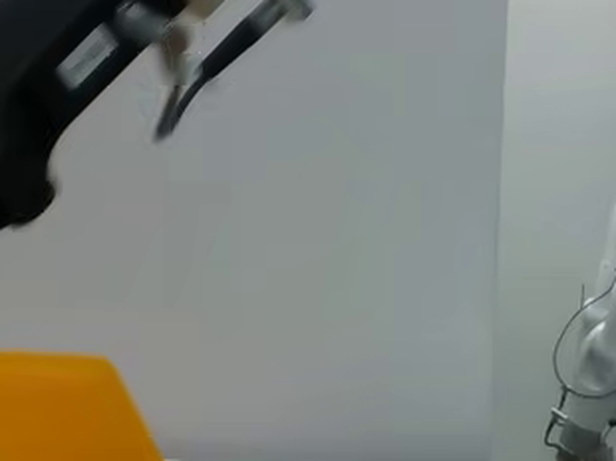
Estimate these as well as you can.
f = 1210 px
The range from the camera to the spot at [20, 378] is 0.548 meters.
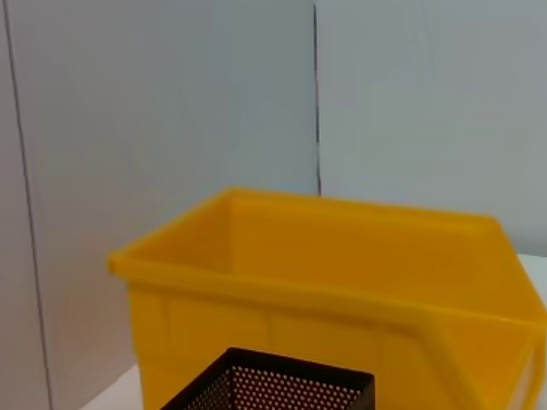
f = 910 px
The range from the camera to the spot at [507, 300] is 0.550 meters.
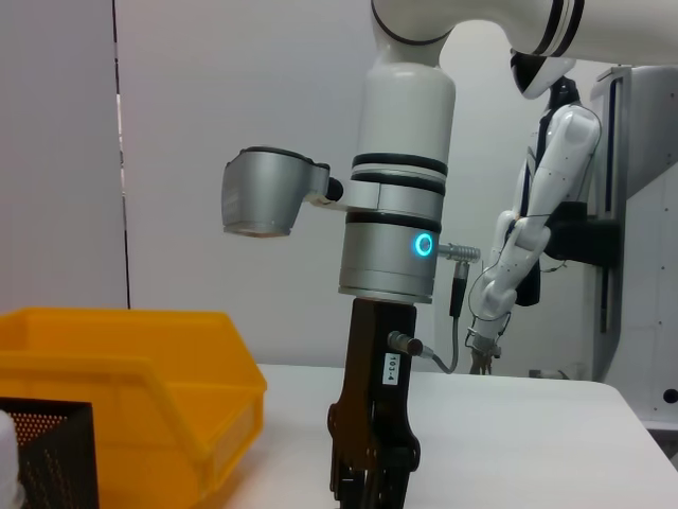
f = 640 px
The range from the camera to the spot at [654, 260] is 1.906 meters.
